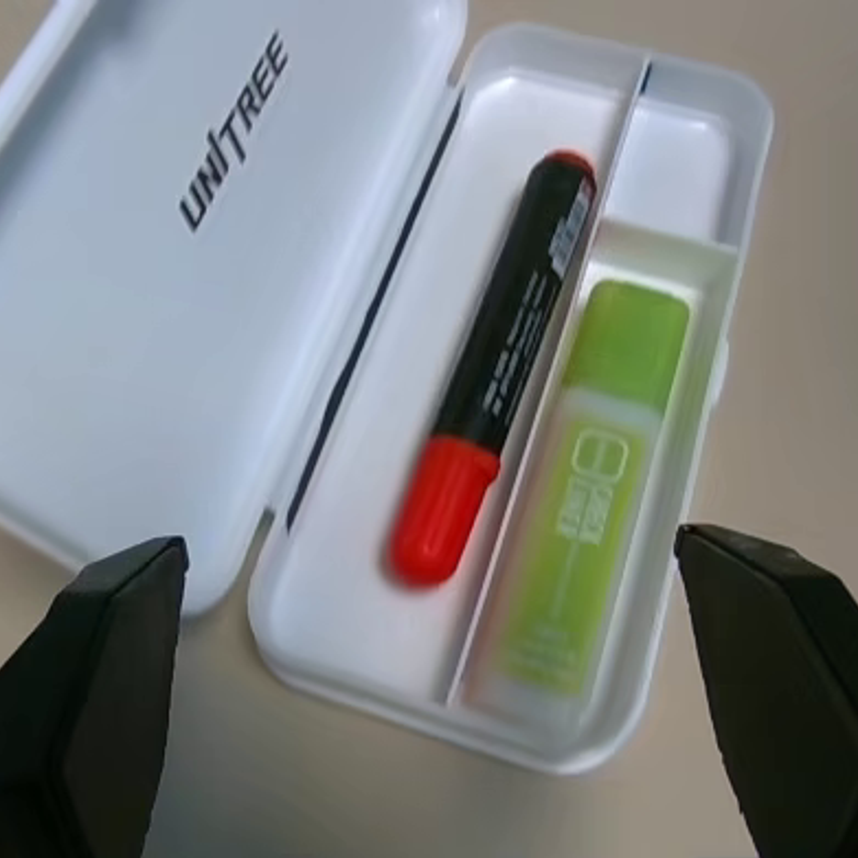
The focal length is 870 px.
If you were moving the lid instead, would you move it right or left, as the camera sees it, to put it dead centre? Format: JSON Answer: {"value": "right"}
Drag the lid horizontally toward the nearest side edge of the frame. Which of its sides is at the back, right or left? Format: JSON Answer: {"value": "right"}
